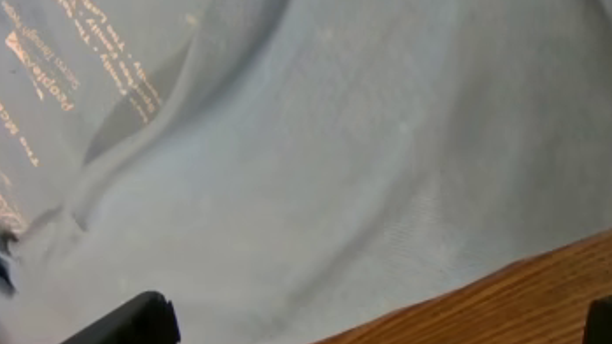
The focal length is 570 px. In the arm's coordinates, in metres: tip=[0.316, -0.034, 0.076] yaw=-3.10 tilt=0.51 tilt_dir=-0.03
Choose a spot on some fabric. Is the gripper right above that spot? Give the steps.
Fabric: at (304, 53)
Going straight down, the gripper lands at: (525, 136)
Offset right in the image ≈ -0.079 m
Offset up in the image ≈ 0.012 m
Image right, in the arm's axes = (cos(yaw), sin(yaw)) = (cos(-3.10), sin(-3.10)) = (-0.999, -0.042)
Image up, in the arm's axes = (-sin(yaw), cos(yaw)) = (0.042, -0.999)
Move = offset right · image right + offset up · image up = -0.079 · (-0.999, -0.042) + 0.012 · (0.042, -0.999) = (0.079, -0.009) m
New position = tip + move = (0.316, -0.034) + (0.079, -0.009) = (0.395, -0.043) m
Length of the move = √(0.079² + (-0.009)²) = 0.080 m
Lined up (within 0.02 m)? 0.080 ≥ 0.02, so no
